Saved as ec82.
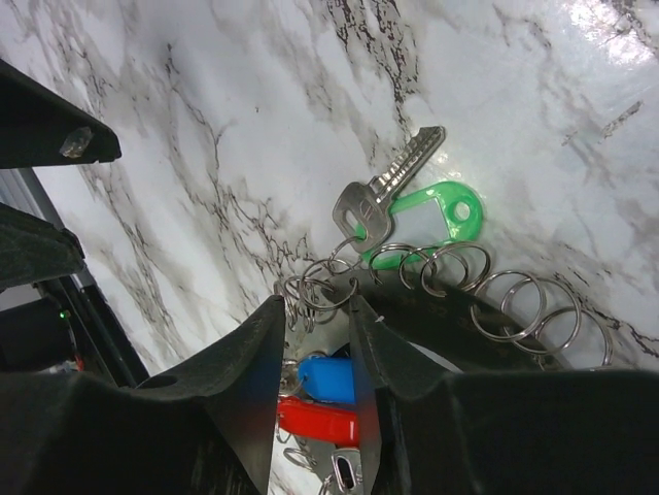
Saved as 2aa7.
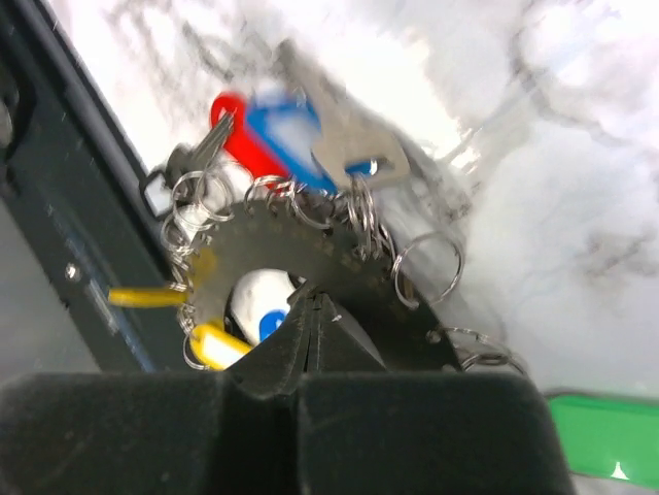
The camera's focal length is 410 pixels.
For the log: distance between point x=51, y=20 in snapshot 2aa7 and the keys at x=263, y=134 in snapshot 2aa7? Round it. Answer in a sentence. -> The distance separating point x=51, y=20 in snapshot 2aa7 and the keys at x=263, y=134 in snapshot 2aa7 is roughly 17 cm.
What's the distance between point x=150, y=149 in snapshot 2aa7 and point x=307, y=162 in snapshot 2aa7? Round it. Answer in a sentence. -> The segment joining point x=150, y=149 in snapshot 2aa7 and point x=307, y=162 in snapshot 2aa7 has a length of 11 cm.
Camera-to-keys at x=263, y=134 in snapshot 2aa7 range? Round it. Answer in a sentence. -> The depth of the keys at x=263, y=134 in snapshot 2aa7 is 12 cm.
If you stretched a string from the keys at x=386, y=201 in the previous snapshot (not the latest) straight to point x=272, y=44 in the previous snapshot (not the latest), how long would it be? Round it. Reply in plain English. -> Straight-line distance, the keys at x=386, y=201 in the previous snapshot (not the latest) to point x=272, y=44 in the previous snapshot (not the latest): 8 cm.
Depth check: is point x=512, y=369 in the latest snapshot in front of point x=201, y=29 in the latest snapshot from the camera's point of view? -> yep
